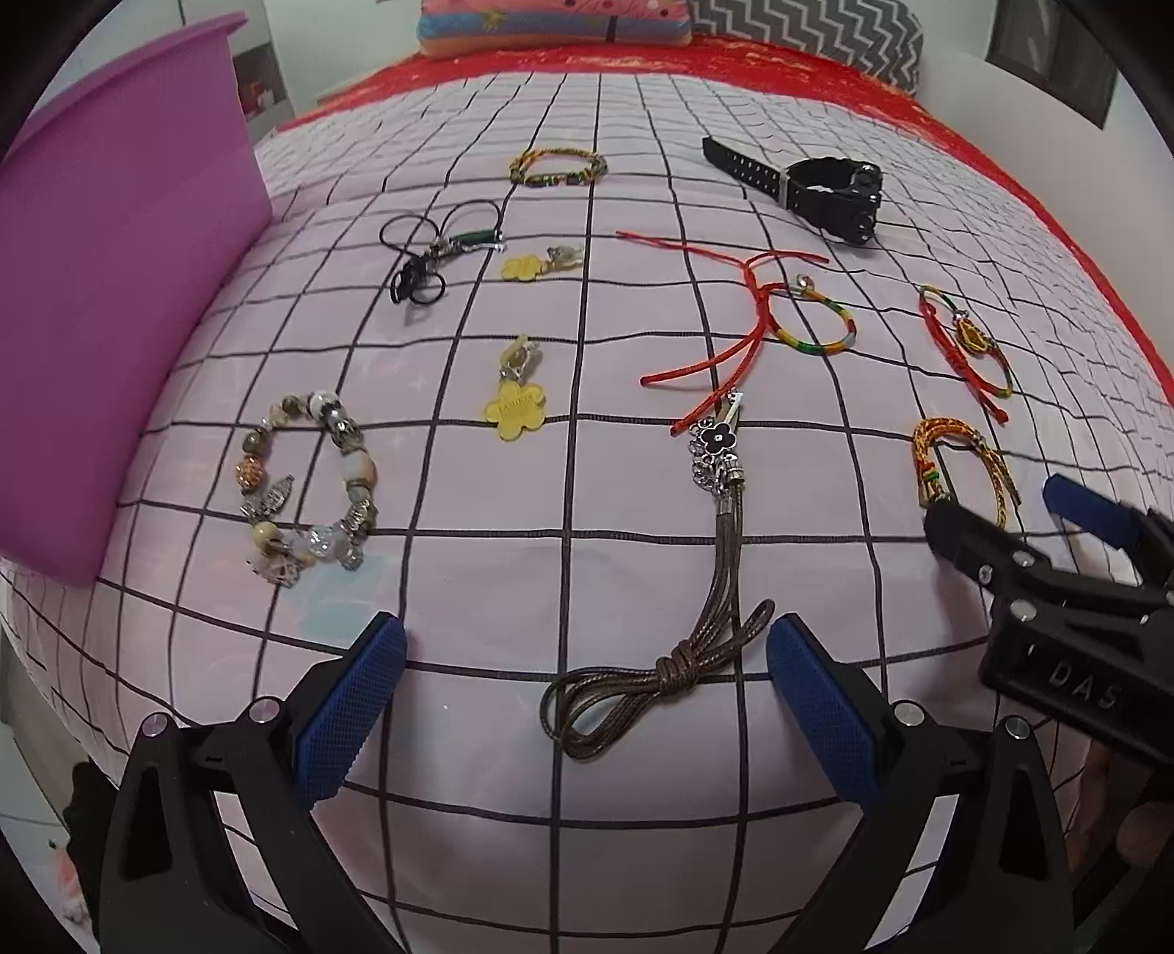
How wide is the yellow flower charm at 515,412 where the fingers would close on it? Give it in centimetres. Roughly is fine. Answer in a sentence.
Side to side, the width of the yellow flower charm at 515,412 is about 2 cm.
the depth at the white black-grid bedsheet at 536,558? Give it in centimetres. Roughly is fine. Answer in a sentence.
Along the camera's viewing axis, the white black-grid bedsheet at 536,558 is 12 cm out.
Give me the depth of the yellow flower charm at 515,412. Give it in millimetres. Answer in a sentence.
Relative to the camera, the yellow flower charm at 515,412 sits at a depth of 144 mm.
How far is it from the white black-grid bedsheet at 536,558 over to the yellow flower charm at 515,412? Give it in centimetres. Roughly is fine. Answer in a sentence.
The yellow flower charm at 515,412 lies at a distance from the white black-grid bedsheet at 536,558 of about 5 cm.
